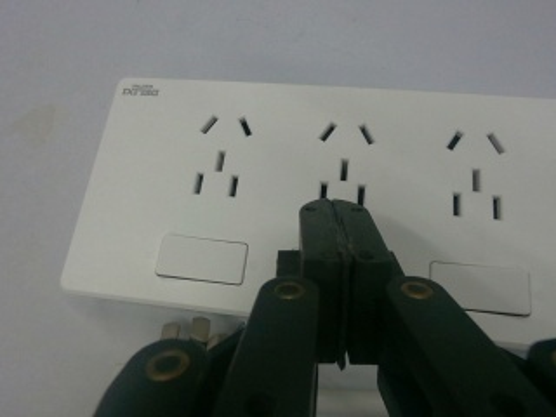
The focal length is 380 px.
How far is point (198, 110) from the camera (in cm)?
14.4
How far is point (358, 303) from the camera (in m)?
0.076
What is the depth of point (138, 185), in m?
0.137
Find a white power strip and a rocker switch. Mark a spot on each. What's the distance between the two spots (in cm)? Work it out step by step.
White power strip: pixel (383, 157), depth ≈ 13.2 cm
Rocker switch: pixel (200, 259), depth ≈ 12.6 cm
Difference in the image plane ≈ 7.1 cm
Depth difference = 13.2 - 12.6 = 0.6 cm
Straight-line distance = sqrt(difference in the image plane^2 + depth difference^2) = sqrt(7.1^2 + 0.6^2) = 7.1 cm
